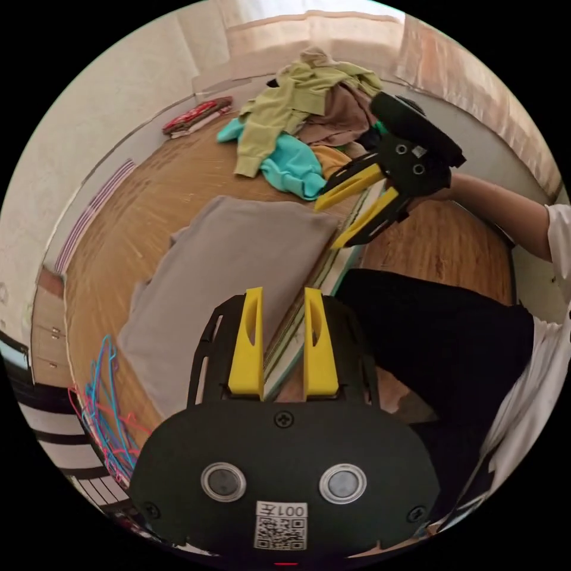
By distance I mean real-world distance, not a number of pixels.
The distance separating the point at (x=254, y=166) and the point at (x=285, y=307) is roughly 41.4 centimeters.
Between the point at (x=286, y=416) and the point at (x=242, y=247), the nearer to the camera turns out to be the point at (x=286, y=416).
Seen from the camera, the point at (x=285, y=307) lies at a depth of 24.4 centimeters.
From the camera's viewpoint, the farther of the point at (x=254, y=166) and the point at (x=151, y=364) is the point at (x=254, y=166).
The camera is separated from the point at (x=220, y=394) by 5.8 centimeters.
The point at (x=176, y=185) sits 50.2 centimeters from the camera.
